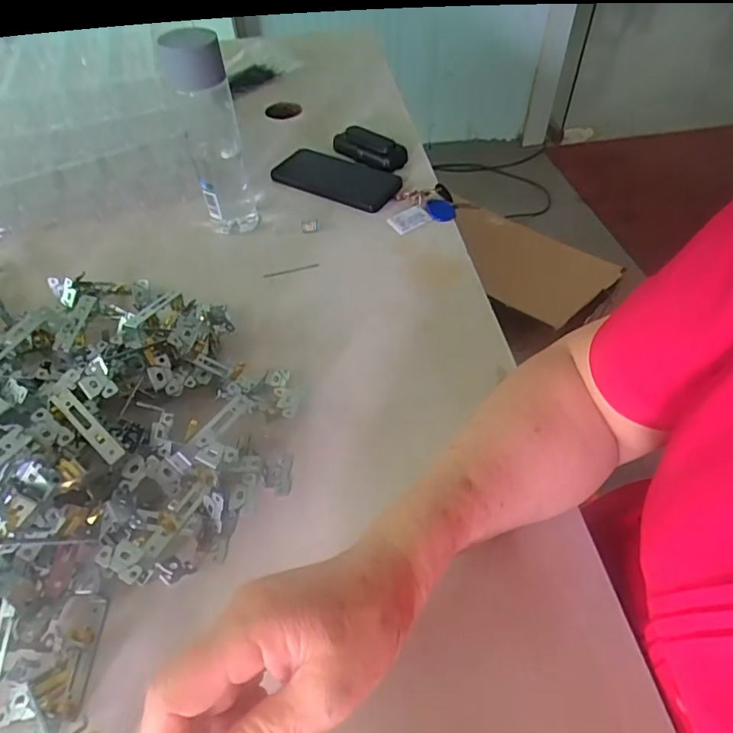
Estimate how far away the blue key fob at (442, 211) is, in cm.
62.3
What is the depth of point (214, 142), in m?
0.512
